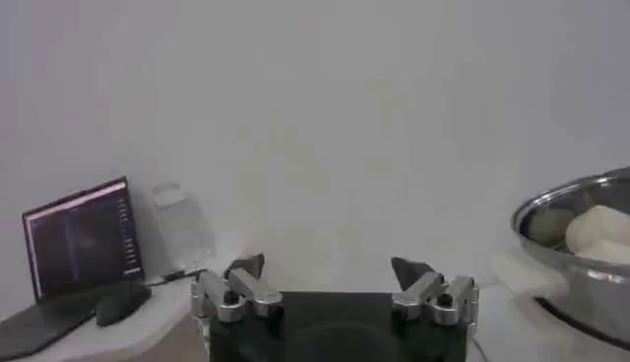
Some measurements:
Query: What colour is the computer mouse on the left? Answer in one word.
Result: Black
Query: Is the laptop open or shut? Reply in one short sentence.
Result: The laptop is open.
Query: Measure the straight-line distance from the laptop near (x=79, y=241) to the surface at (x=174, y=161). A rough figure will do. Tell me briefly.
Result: Looks like 34cm.
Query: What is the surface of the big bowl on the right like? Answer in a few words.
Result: Smooth, shiny and metallic
